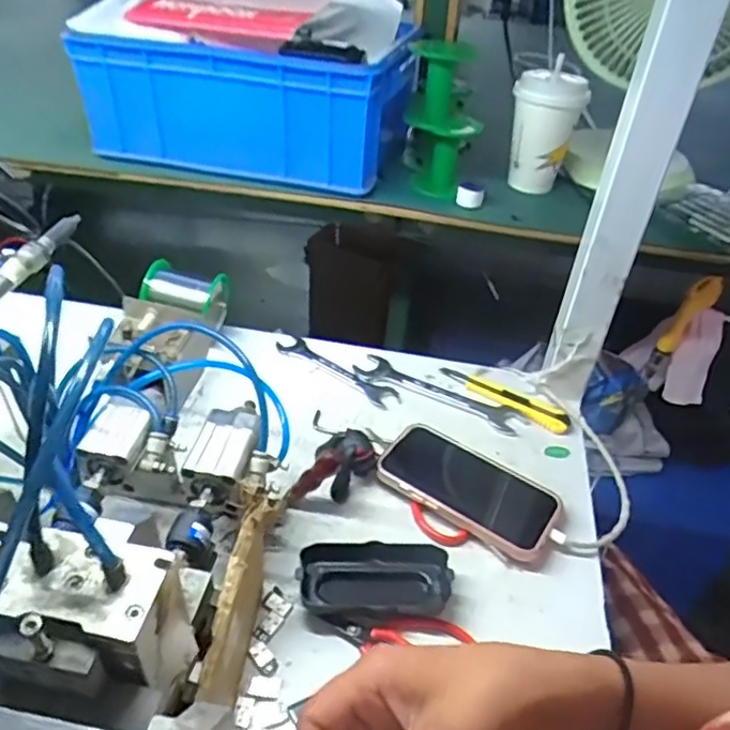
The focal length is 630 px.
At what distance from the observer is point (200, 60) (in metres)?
0.635

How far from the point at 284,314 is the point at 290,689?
1492 mm

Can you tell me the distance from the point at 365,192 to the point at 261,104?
5.22 inches

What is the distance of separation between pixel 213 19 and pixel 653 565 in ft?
3.644

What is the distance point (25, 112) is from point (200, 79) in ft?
4.233

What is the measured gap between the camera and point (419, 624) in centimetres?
45.3

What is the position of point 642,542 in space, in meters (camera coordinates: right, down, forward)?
(0.484, 0.309, 1.105)

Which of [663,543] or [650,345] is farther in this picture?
[663,543]

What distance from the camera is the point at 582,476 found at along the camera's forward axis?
22.71 inches

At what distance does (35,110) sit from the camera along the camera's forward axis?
5.441ft

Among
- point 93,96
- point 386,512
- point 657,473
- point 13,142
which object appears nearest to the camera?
point 386,512

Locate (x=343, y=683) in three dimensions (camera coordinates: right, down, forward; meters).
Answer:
(-0.010, 0.144, 0.286)

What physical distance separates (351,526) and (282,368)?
0.211 m

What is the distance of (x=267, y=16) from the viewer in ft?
2.128

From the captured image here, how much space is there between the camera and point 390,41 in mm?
751

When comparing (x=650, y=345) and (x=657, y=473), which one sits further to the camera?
(x=657, y=473)

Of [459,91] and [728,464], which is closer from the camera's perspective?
[459,91]

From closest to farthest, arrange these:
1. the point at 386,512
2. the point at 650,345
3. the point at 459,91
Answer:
the point at 386,512, the point at 459,91, the point at 650,345

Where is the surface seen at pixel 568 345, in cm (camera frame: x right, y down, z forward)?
(19.6, -1.9, 60.8)

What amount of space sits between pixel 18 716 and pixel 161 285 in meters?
0.503

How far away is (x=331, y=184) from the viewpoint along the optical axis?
65.1cm

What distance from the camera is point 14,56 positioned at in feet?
5.187

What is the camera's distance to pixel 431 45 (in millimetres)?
653
